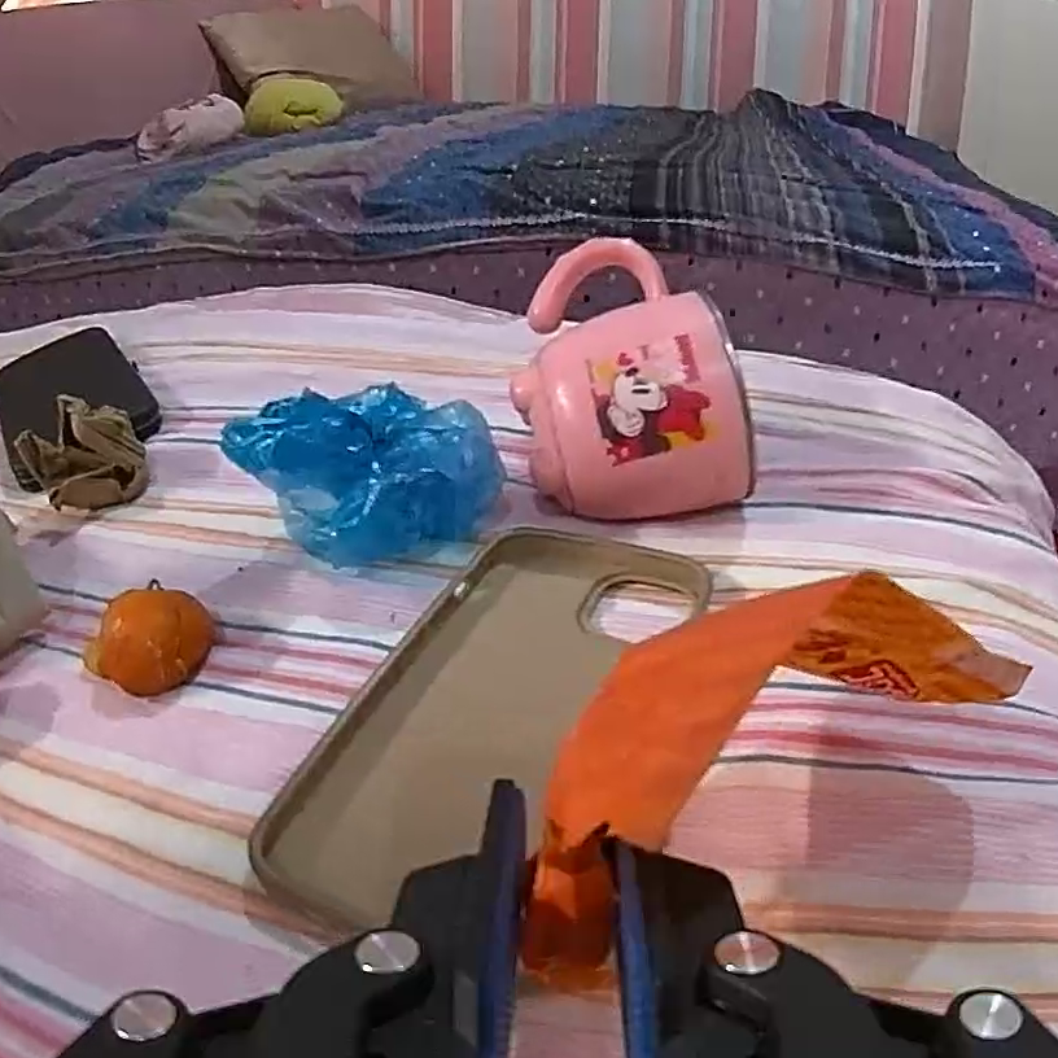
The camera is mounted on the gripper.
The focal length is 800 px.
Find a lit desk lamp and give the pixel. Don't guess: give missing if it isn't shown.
missing
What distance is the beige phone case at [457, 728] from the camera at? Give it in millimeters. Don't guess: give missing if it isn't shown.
206 mm
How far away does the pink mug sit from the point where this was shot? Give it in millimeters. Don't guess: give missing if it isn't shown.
252 mm
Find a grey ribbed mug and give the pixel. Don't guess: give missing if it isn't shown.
missing
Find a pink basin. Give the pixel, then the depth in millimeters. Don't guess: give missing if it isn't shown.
missing
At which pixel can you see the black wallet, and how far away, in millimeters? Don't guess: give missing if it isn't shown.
[40, 383], 368 mm
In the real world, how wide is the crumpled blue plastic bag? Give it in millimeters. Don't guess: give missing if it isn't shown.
76 mm
